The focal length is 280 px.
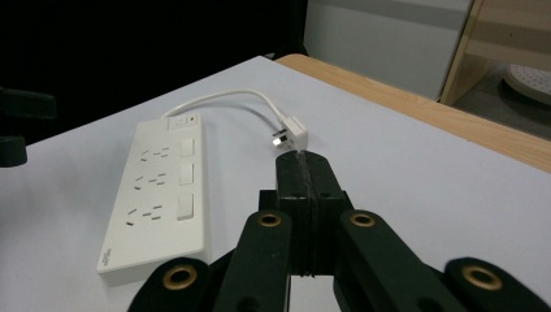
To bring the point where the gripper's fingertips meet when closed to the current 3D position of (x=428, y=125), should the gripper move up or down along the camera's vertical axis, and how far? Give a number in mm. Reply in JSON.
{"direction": "up", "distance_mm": 46}

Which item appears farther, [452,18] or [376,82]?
[452,18]

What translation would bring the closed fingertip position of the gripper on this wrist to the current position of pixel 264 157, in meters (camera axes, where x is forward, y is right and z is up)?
(0.228, -0.022, 0.004)

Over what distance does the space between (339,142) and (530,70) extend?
1.705m

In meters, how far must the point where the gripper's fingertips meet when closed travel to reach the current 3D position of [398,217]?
0.190

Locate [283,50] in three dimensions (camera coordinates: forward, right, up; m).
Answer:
(1.408, 0.044, 0.527)

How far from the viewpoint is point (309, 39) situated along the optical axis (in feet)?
5.453

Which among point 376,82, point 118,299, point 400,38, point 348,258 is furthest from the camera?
point 400,38

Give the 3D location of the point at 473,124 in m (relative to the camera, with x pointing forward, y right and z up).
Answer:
(0.390, 0.277, 0.044)

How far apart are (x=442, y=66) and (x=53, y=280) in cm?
147.3

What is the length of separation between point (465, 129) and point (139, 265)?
0.419m

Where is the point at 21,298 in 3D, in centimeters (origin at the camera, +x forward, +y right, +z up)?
(23.1, -20.8, -11.7)

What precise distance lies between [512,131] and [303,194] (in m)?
0.431

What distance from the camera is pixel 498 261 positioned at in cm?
22.4

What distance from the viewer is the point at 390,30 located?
132.8cm

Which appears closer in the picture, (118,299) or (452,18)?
(118,299)

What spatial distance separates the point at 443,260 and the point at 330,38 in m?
1.535

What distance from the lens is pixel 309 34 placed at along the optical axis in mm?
1645

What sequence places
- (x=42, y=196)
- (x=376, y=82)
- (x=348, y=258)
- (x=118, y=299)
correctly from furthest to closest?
(x=376, y=82) → (x=42, y=196) → (x=118, y=299) → (x=348, y=258)

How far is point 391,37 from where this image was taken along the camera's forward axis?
134.0cm

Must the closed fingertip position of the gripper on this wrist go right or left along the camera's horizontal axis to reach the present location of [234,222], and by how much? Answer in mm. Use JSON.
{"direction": "left", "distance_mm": 48}

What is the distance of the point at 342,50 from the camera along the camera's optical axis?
1.550 meters

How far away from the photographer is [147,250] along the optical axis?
22.9 centimetres

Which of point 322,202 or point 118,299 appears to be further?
point 118,299

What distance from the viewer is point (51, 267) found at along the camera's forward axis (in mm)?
250

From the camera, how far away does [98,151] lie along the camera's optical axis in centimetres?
37.5

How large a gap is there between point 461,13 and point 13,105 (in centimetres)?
140.5
